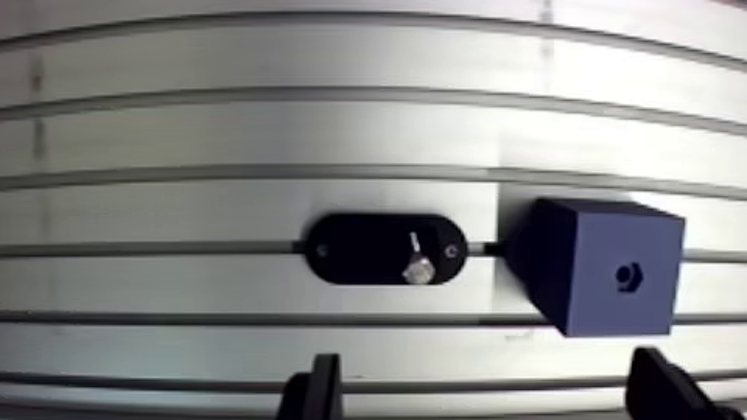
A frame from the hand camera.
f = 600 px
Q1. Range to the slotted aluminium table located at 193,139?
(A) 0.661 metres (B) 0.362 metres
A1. B

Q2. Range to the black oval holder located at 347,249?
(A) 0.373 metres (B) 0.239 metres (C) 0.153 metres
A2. A

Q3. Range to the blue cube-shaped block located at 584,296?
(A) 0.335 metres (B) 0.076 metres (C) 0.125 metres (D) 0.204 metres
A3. A

